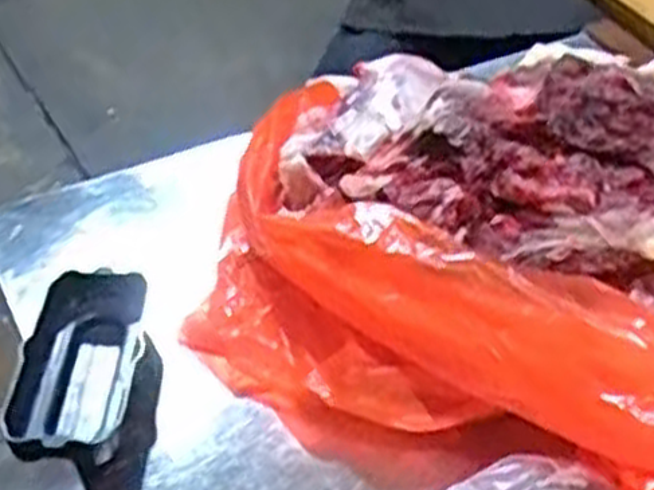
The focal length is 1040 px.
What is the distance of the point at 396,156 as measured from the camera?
53.3 cm

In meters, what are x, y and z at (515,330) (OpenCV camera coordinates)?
(0.076, 0.035, 0.423)

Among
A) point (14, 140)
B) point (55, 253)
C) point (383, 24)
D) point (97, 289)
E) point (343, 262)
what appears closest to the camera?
point (343, 262)

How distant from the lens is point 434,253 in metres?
0.441

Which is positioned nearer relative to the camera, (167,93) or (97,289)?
(97,289)

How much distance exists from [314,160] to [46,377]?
16.9cm

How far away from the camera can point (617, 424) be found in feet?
1.329

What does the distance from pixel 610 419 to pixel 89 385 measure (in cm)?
23.4

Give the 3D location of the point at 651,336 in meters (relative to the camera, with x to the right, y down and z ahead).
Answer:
(0.127, 0.036, 0.409)

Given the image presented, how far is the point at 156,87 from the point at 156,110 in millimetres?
38

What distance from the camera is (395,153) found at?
1.755ft

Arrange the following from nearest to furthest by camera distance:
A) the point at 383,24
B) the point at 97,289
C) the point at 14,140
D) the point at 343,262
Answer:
the point at 343,262 → the point at 97,289 → the point at 383,24 → the point at 14,140

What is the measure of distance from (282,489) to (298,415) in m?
0.045

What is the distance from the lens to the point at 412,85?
0.561 m

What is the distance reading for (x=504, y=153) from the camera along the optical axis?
19.01 inches

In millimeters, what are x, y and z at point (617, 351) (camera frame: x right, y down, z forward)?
(114, 42, 409)

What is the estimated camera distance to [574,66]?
50.0 cm

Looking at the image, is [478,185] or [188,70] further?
[188,70]

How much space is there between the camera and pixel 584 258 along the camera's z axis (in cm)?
44.9

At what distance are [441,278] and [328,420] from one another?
0.302 feet

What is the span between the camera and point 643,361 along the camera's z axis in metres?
0.407

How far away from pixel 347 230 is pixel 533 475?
13.0 centimetres

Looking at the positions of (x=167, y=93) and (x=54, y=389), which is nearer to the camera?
(x=54, y=389)
